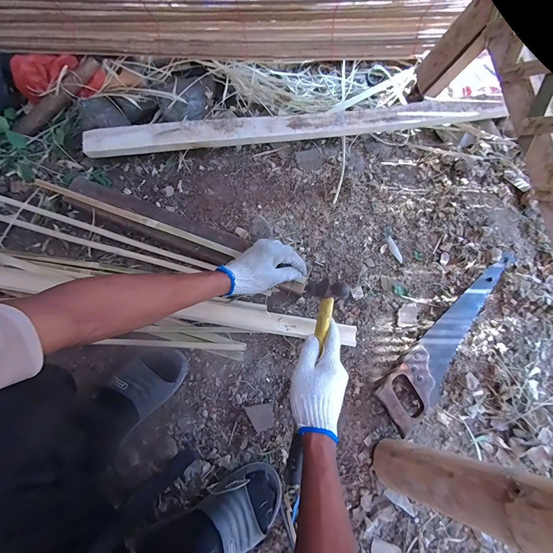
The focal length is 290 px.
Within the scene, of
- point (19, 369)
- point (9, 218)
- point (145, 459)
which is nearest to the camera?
point (19, 369)

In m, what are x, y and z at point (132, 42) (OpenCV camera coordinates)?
(-0.308, -0.500, 0.613)

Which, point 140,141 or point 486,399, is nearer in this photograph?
point 486,399

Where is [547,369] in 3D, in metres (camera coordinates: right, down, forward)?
(0.531, 0.182, 0.562)

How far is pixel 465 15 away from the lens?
0.358m

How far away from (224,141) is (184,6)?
0.802ft

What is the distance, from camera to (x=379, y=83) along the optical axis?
0.659 metres

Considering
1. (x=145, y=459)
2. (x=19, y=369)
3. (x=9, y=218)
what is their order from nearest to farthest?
(x=19, y=369) < (x=145, y=459) < (x=9, y=218)

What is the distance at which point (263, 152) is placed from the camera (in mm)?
679

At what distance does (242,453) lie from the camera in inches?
21.10

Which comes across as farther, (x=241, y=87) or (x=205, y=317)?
(x=241, y=87)

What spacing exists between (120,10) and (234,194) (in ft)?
1.331

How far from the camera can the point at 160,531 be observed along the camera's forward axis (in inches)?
18.86

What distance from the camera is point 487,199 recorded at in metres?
0.641

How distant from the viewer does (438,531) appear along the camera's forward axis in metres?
0.498

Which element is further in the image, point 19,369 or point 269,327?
point 269,327

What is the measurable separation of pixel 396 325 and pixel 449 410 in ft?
0.603

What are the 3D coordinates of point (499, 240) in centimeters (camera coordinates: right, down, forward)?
(47.1, -7.5, 60.6)

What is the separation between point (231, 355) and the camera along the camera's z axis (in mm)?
576

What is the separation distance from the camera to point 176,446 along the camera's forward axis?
1.776 feet

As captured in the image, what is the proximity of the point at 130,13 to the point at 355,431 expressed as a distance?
3.052 ft

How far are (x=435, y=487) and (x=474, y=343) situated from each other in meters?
0.297

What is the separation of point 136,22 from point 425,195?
2.340ft
